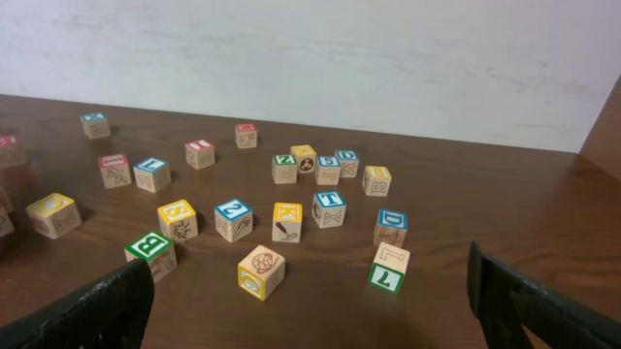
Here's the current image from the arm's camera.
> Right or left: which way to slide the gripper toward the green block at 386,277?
My answer: right.
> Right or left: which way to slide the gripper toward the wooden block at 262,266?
My answer: left.
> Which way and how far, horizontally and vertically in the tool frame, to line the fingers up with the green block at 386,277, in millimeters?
To line the gripper up with the green block at 386,277 in its own frame, it should move 72 mm right and 139 mm down.
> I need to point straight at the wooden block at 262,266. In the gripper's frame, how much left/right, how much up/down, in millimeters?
It's 40 mm left and 114 mm down in the gripper's frame.
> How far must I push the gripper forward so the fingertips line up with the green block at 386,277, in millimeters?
Around 154 mm to go.
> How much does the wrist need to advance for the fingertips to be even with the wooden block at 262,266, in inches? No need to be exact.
Still 6 in.
